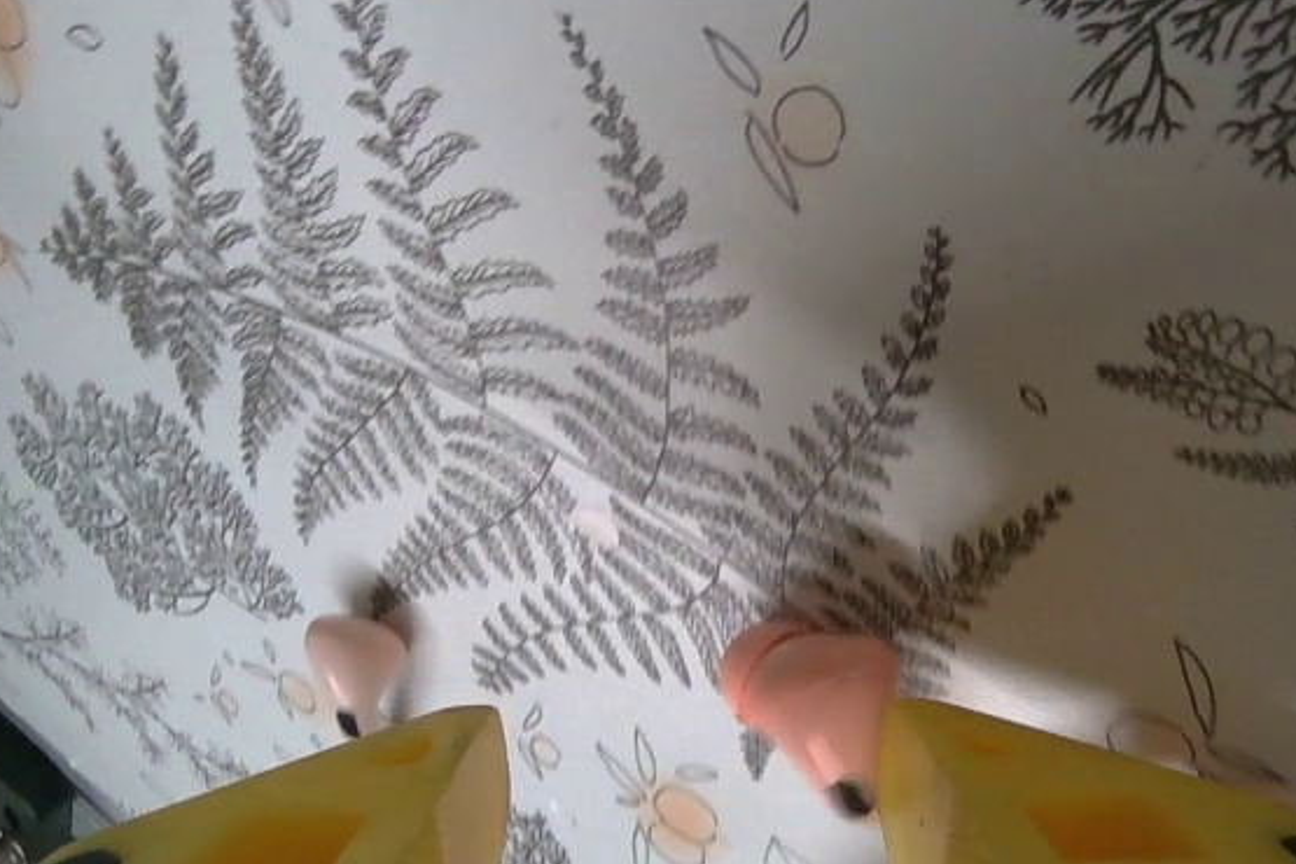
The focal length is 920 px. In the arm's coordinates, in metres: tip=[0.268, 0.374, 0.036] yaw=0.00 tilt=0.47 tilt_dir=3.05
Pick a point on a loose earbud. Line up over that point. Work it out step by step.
Loose earbud: pixel (804, 690)
Spot straight below the gripper: (753, 653)
Gap right in the image ~ 0.007 m
Gap up in the image ~ 0.000 m
Image right, in the arm's axes = (cos(yaw), sin(yaw)) = (cos(0.00), sin(0.00)) = (1.000, 0.000)
Image up, in the arm's axes = (-sin(yaw), cos(yaw)) = (0.000, 1.000)
Move = gap right * image right + gap up * image up = 0.007 * (1.000, 0.000) + 0.000 * (0.000, 1.000) = (0.007, 0.000) m
Goal = tip + move = (0.268, 0.374) + (0.007, 0.000) = (0.275, 0.374) m
Distance to move = sqrt(0.007**2 + 0.000**2) = 0.007 m
Lined up before the move (within 0.02 m)? 0.007 < 0.02, so yes
